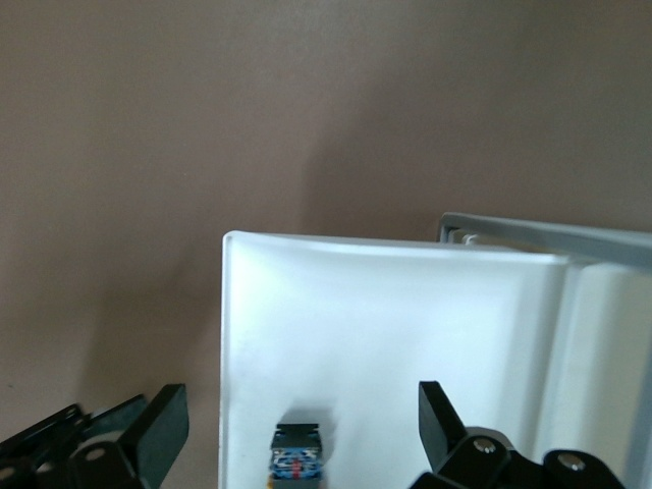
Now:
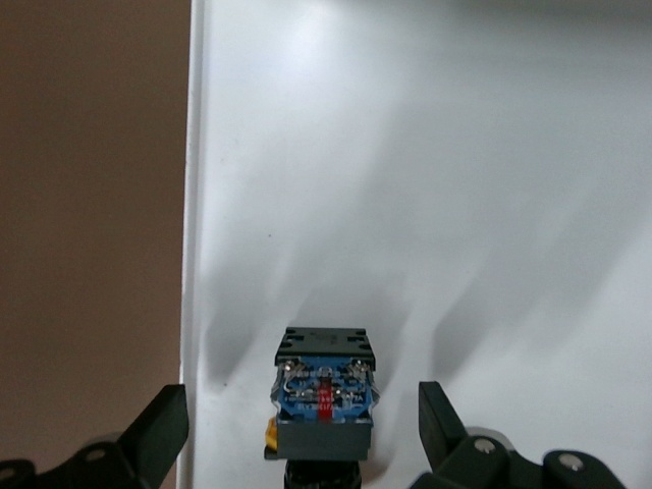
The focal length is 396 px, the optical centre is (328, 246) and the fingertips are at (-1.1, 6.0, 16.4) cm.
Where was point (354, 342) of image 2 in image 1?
[311, 435]
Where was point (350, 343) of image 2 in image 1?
[309, 436]
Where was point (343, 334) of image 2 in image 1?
[306, 429]
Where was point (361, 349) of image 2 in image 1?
[314, 440]
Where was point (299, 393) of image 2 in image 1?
[283, 466]
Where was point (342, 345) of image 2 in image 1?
[305, 437]
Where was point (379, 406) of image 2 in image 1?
[324, 470]
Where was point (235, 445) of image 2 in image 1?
out of view
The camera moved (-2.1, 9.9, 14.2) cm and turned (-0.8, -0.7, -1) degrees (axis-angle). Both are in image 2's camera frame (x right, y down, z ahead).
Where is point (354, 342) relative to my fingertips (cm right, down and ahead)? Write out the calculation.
Same point in image 1: (311, 435)
Lens distortion: small
With the camera's turn undone = (311, 435) rotated by (0.8, 0.7, 1) degrees = (313, 428)
Parallax in y = 428 - 342 = 86 px
Pixels from centre = 428 - 246 = 182 px
Depth = (focal length × move down - pixels from centre × move ahead) / parallax = (396 × 9.9 - 182 × 14.2) / 86 = (3920.4 - 2584.4) / 86 = 1336 / 86 = 15.5 cm
Right of the camera = (x - centre x) × depth / focal length = (354 - 328) × 15.5 / 396 = 1.0 cm
Down from the camera = (y - centre y) × depth / focal length = (342 - 246) × 15.5 / 396 = 3.8 cm
Offset = (right, down, depth) - fingertips = (1.0, 3.8, 15.5) - (-1.1, 6.0, 16.4) = (2.1, -2.2, -0.9) cm
Between the fingers? no
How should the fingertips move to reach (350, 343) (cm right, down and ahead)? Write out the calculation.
Same point in image 1: (309, 436)
Lens distortion: small
With the camera's turn undone = (309, 436) rotated by (0.8, 0.7, 1) degrees = (311, 429)
Parallax in y = 429 - 343 = 86 px
Pixels from centre = 429 - 246 = 183 px
Depth = (focal length × move down - pixels from centre × move ahead) / parallax = (396 × 9.9 - 183 × 14.2) / 86 = (3920.4 - 2598.6) / 86 = 1321.8 / 86 = 15.4 cm
Right of the camera = (x - centre x) × depth / focal length = (350 - 328) × 15.4 / 396 = 0.9 cm
Down from the camera = (y - centre y) × depth / focal length = (343 - 246) × 15.4 / 396 = 3.8 cm
Offset = (right, down, depth) - fingertips = (0.9, 3.8, 15.4) - (-1.1, 6.0, 16.4) = (2.0, -2.2, -1.0) cm
Between the fingers? no
